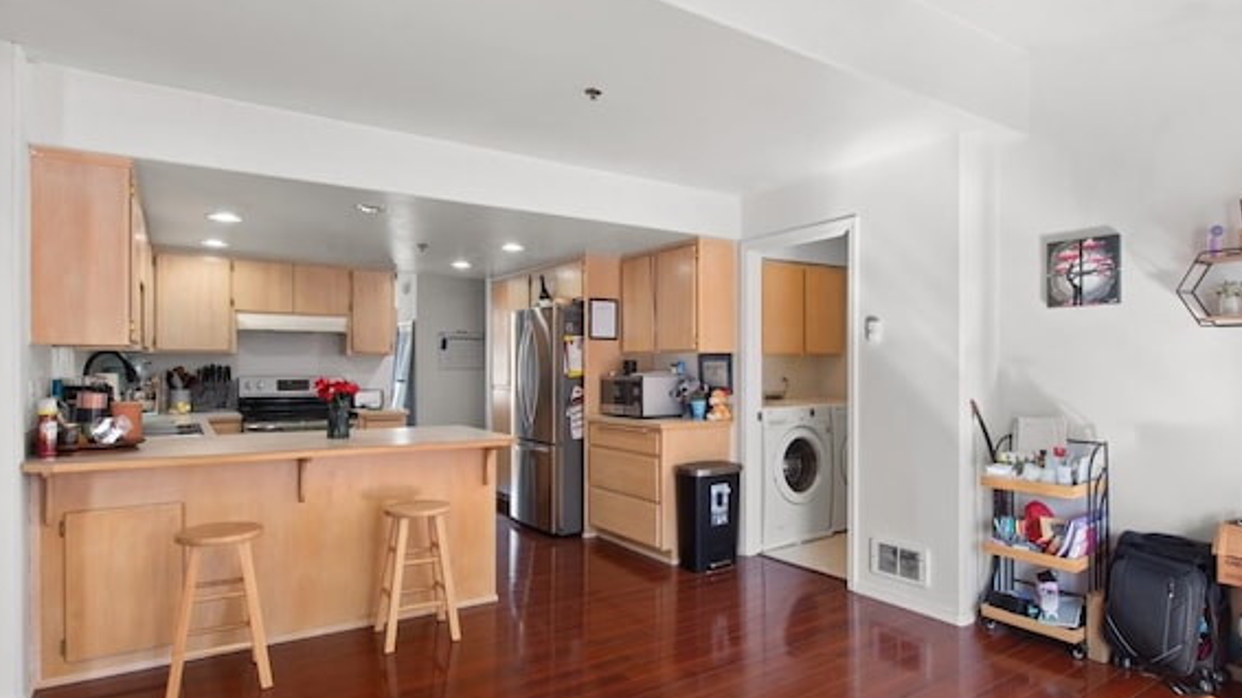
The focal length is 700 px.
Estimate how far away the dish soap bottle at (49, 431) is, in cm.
269.5
